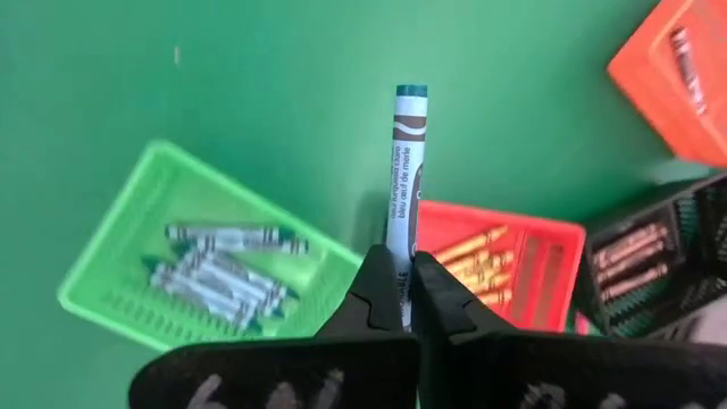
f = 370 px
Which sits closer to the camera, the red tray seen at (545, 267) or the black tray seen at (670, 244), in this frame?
the red tray
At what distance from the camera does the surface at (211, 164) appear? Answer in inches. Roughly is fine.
11 in
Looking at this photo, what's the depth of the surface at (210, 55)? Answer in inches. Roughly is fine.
10 in
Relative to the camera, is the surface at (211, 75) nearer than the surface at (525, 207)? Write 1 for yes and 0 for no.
1
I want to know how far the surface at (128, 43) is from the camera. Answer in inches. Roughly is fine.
10 in
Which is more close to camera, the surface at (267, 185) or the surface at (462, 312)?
the surface at (462, 312)
